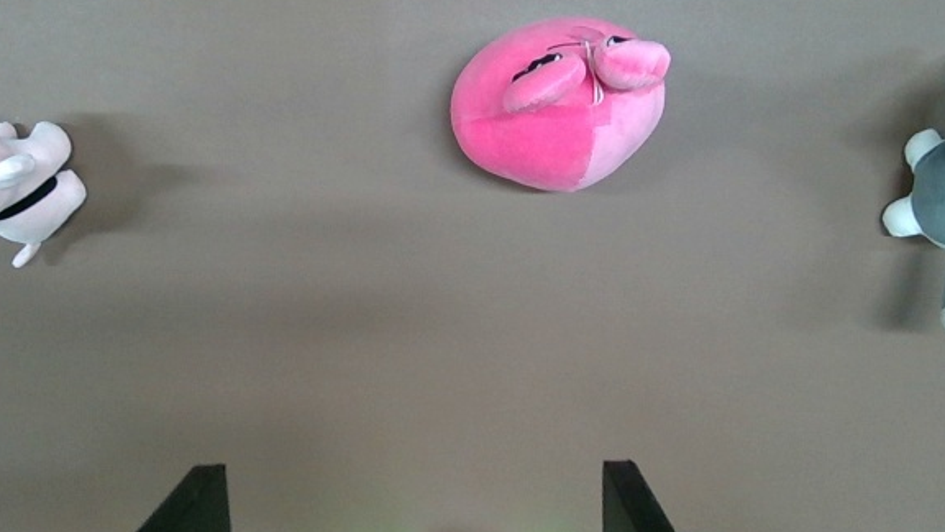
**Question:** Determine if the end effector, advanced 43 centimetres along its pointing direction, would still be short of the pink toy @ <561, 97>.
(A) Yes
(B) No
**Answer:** (B)

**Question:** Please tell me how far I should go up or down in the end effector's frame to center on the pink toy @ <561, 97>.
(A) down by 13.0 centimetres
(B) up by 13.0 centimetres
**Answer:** (B)

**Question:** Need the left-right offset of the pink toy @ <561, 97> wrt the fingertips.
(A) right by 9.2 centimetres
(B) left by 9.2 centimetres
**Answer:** (A)

